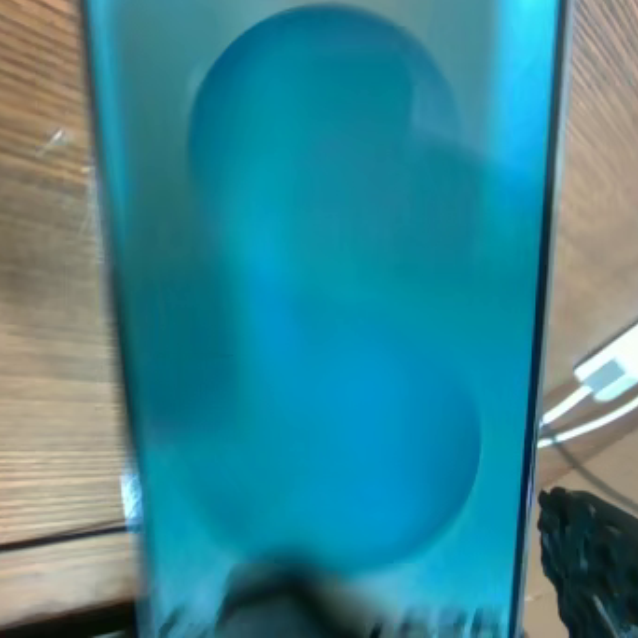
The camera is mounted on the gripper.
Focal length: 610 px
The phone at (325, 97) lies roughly 0.06 m from the fingertips.
